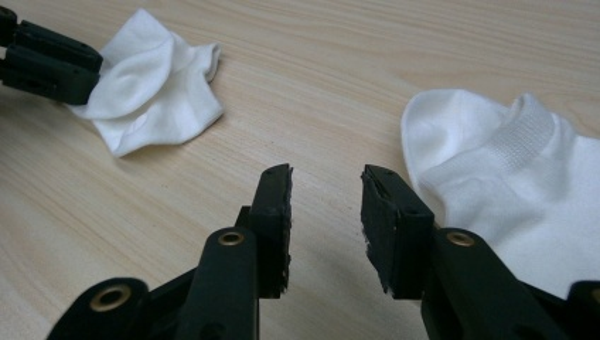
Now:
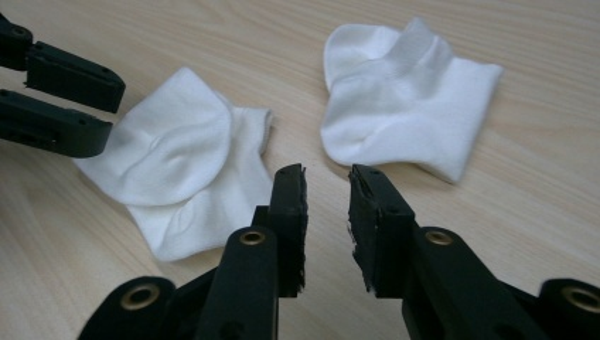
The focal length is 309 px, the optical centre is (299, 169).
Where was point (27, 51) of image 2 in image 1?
moved
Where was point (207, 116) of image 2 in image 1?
[156, 45]
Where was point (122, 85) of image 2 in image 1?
moved
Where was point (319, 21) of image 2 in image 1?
out of view
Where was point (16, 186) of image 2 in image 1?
out of view
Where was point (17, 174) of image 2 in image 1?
out of view
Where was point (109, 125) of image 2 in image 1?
moved
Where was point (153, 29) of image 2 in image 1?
out of view
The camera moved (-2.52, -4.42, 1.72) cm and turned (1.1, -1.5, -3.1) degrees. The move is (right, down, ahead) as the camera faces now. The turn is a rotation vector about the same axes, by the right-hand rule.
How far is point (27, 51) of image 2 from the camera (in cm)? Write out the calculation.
Match in image 1: it moved, so can't triangulate
Depth by eye ≈ 14.8 cm
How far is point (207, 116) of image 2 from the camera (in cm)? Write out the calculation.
Match in image 1: (156, 45)
Lens distortion: small
Without the rotation = (156, 45) rotated by (-1.1, 1.5, 3.1) degrees = (173, 46)
Shift in y = 46 − 116 = -70 px
Pixels from centre = 46 − 169 = -123 px
Depth = (focal length × move down − pixels from centre × move ahead) / shift = (309 × (-4.42) − (-123) × 1.72) / (-70) = (-1365.78 − (-211.56)) / (-70) = -1154.22 / (-70) = 16.5 cm
